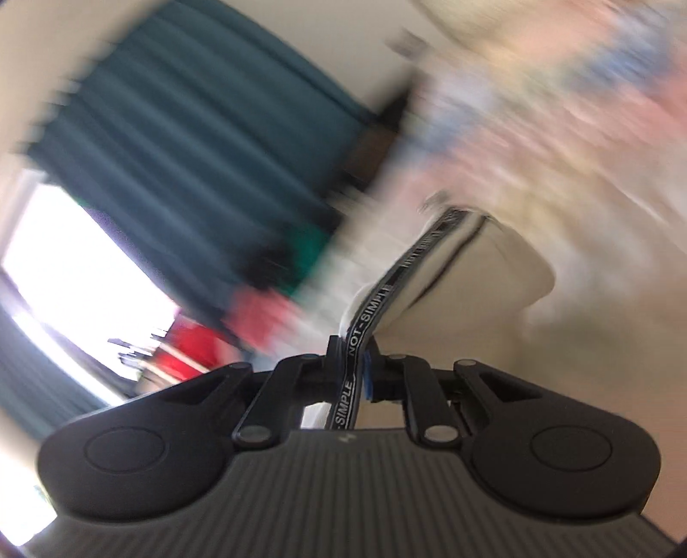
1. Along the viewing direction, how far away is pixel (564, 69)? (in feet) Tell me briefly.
Roughly 1.3 feet.
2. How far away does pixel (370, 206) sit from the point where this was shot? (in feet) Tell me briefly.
2.5 feet from the camera.
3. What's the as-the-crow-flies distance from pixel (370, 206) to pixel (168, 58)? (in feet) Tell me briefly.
They're about 5.5 feet apart.
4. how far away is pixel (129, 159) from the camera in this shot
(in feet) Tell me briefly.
It's roughly 4.3 feet from the lens.
